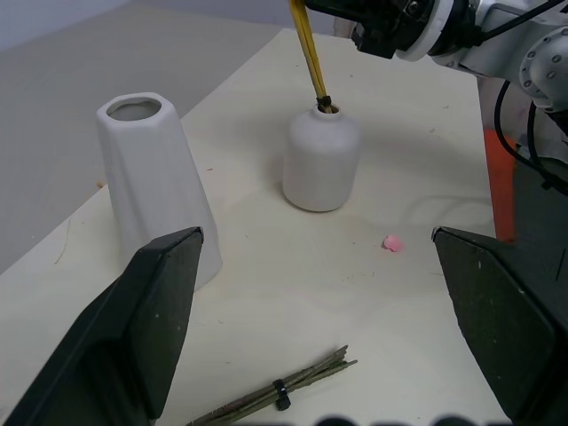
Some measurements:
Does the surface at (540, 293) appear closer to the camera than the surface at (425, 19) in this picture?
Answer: Yes.
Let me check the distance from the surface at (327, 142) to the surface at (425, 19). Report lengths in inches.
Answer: 4.4
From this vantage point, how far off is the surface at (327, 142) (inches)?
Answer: 11.3
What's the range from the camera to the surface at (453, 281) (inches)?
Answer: 3.6
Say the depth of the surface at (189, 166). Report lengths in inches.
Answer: 8.5
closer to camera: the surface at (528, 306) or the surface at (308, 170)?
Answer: surface at (528, 306)
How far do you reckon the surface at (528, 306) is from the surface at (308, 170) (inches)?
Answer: 9.7
